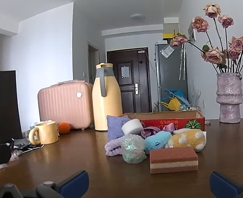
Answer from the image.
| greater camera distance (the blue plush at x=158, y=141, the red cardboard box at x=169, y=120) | red cardboard box |
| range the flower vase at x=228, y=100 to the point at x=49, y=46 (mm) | 3258 |
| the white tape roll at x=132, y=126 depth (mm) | 533 |
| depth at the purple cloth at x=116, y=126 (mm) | 604 |
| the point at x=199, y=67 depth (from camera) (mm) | 2271 |
